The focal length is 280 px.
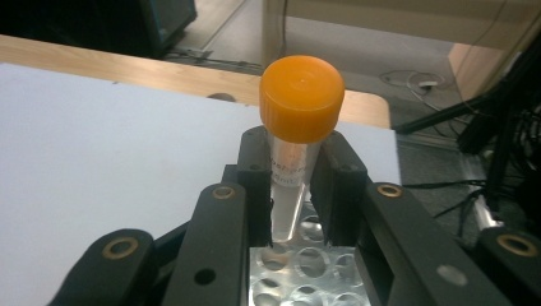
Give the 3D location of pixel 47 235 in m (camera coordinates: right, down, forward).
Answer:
(-0.204, 0.076, 0.252)

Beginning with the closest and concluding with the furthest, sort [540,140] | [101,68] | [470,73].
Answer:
[101,68]
[540,140]
[470,73]

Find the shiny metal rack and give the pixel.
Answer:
(306, 273)

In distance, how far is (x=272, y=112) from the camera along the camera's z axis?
0.222ft

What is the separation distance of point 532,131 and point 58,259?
158.6 cm

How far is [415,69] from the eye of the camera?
70.50 inches

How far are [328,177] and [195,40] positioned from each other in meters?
2.06

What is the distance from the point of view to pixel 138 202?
0.914ft

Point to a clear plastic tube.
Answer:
[290,185]

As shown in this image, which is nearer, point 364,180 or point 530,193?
point 364,180

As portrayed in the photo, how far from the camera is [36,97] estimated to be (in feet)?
1.25

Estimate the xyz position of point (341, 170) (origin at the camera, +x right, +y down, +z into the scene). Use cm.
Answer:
(2.0, 0.5, 7.7)

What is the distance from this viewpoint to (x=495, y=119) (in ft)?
3.71

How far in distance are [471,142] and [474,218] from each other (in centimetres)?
37.8

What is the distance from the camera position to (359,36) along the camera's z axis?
2063 mm

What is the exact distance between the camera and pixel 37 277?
0.748 feet

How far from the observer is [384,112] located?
41.8cm

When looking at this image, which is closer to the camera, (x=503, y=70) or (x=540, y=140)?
(x=540, y=140)

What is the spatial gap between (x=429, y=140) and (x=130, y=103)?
4.519ft
